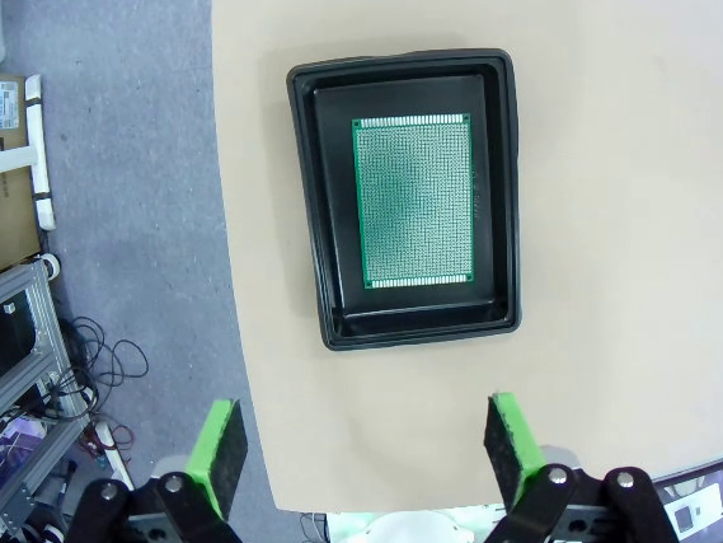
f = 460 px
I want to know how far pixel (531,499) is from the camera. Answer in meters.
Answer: 0.089
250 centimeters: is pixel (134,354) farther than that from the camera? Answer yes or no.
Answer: no
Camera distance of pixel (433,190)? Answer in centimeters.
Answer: 30.7
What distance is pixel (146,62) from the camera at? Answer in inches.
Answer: 42.2
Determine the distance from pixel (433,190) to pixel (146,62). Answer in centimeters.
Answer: 112.5
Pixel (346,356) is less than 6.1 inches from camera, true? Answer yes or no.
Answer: no
